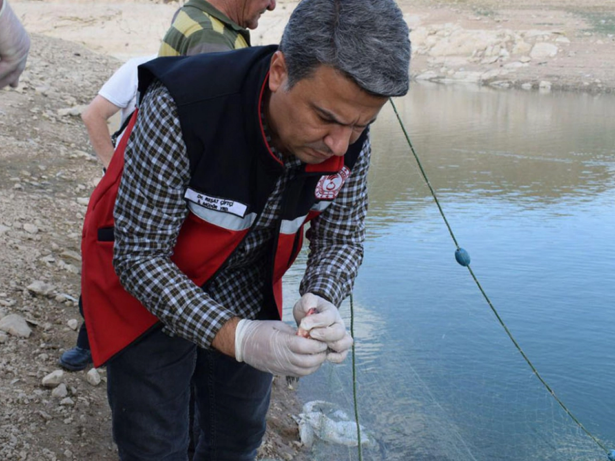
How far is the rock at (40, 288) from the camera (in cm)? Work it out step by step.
Endpoints: (26, 287), (55, 291)
Physical size ~ 13.9 cm
Size in the image = sqrt((55 - 26)**2 + (291 - 287)**2) = 29 px
Focal length ~ 800 px
Depth = focal length * physical size / size in the image = 800 * 13.9 / 29 = 383.4 cm
